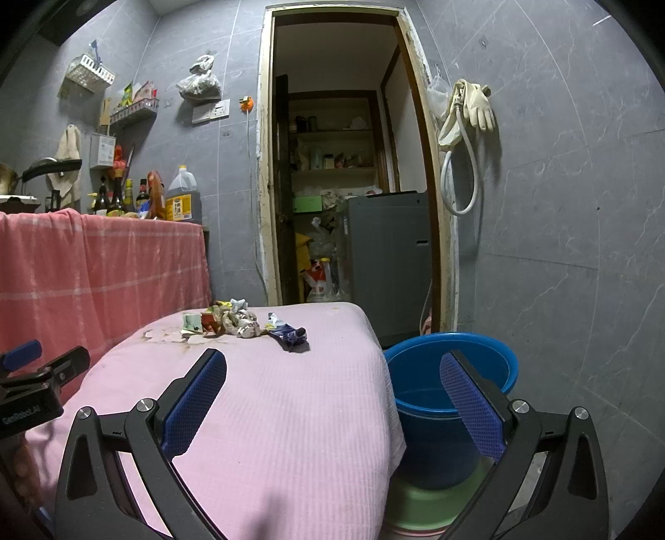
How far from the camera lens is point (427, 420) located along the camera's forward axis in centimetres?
29.9

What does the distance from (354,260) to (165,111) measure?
1.210 metres

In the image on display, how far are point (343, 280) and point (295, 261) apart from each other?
39.0 centimetres

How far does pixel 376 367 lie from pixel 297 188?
2047mm

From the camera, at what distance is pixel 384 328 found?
1377 millimetres

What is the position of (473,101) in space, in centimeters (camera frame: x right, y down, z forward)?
(49.2, -60.2, 61.6)

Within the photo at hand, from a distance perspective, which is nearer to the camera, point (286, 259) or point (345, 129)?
point (286, 259)

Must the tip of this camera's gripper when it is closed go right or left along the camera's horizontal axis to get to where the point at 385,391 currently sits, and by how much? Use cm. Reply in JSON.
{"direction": "right", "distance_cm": 6.6}

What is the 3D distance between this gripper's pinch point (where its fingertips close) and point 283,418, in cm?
12.8

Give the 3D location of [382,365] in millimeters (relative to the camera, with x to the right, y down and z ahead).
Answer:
(68, 113, 306)

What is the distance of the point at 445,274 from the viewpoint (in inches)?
38.58

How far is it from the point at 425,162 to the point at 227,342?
1.068 metres

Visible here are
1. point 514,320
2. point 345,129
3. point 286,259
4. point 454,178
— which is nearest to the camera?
point 514,320

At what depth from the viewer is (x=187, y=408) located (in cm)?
7.1

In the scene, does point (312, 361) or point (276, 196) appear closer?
point (312, 361)

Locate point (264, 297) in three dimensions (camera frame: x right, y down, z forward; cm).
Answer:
(-24.4, 7.9, 94.5)

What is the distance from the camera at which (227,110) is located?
823 mm

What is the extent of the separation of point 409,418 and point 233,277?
31.41 inches

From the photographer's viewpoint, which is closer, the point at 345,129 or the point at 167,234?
the point at 167,234

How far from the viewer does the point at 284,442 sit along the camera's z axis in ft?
0.586

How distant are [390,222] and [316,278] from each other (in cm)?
75.8

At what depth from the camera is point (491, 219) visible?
0.802 m

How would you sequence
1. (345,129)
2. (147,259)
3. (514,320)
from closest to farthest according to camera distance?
(147,259)
(514,320)
(345,129)

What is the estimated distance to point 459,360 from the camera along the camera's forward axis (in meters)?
0.094

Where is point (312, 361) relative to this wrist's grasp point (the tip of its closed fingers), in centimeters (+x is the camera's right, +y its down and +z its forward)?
(-2.1, 6.5, 16.3)

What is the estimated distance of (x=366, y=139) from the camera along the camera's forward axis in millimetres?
2104

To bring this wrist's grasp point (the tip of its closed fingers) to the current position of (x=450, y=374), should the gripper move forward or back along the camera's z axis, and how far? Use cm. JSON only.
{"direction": "back", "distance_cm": 3.2}
